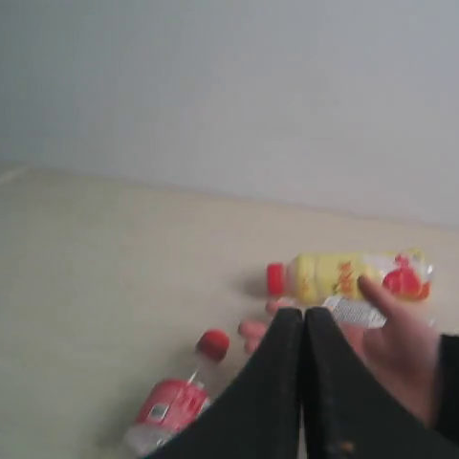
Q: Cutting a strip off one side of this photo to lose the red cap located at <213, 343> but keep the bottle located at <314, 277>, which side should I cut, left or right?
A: left
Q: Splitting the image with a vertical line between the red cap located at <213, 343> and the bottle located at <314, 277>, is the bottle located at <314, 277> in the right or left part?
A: right
